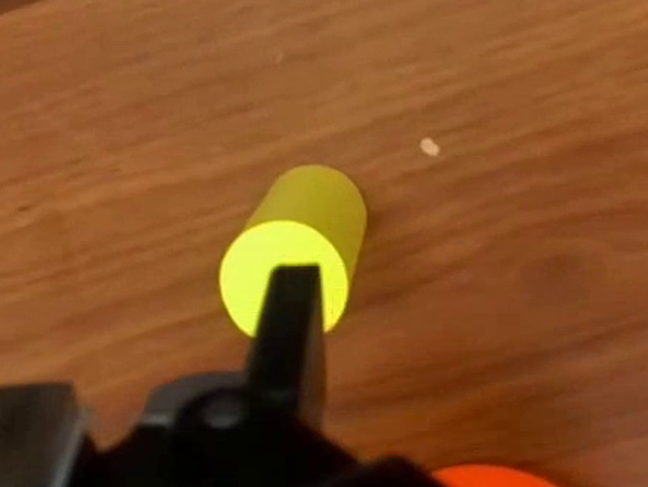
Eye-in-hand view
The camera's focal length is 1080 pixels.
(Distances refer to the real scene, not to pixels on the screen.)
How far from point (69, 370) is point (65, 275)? ~0.029 m
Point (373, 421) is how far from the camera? ~0.317 m
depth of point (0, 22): ~0.304 m
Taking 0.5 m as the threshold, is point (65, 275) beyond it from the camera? nope
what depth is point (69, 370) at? ~0.328 m
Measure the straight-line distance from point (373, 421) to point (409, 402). ~0.012 m
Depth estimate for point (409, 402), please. ~0.314 m
